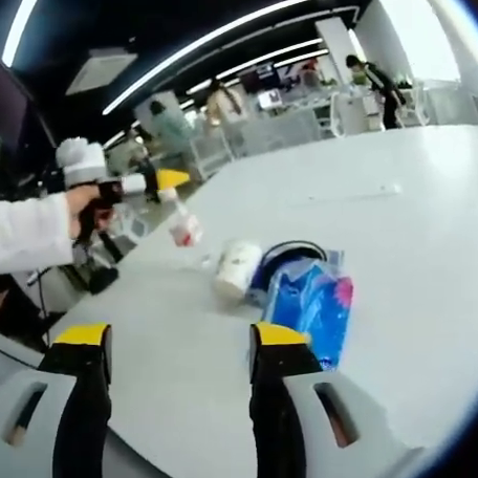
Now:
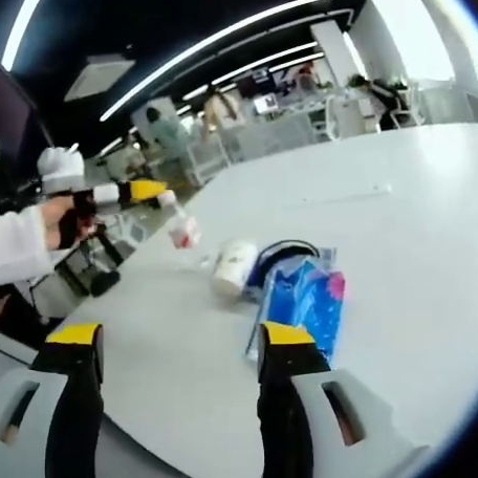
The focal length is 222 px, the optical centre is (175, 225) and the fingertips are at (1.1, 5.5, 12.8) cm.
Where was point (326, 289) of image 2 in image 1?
[334, 295]
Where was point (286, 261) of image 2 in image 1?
[292, 264]
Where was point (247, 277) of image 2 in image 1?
[251, 279]
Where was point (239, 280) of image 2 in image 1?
[242, 283]
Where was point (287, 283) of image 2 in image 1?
[293, 288]
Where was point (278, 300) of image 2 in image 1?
[283, 305]
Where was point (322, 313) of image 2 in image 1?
[329, 321]
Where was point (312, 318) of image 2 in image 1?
[319, 325]
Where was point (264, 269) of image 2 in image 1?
[269, 271]
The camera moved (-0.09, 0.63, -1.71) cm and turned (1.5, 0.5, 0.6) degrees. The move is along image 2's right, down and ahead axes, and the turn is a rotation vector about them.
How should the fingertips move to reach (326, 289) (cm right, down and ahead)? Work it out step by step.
In image 1: (334, 295)
Lens distortion: too large to triangulate
Depth by eye ≈ 22.0 cm
Right of the camera ≈ 18.7 cm
Down from the camera ≈ 8.0 cm
From the fingertips = (right, down, depth) - fingertips = (18.7, 8.0, 22.0) - (1.1, 5.5, 12.8) = (17.6, 2.5, 9.2) cm
Is that point where the fingertips would close? no
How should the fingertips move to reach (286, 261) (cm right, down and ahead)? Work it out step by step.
In image 1: (292, 264)
Lens distortion: too large to triangulate
Depth by eye ≈ 26.5 cm
Right of the camera ≈ 14.7 cm
Down from the camera ≈ 4.8 cm
From the fingertips = (right, down, depth) - fingertips = (14.7, 4.8, 26.5) - (1.1, 5.5, 12.8) = (13.6, -0.7, 13.7) cm
Is that point where the fingertips would close? no
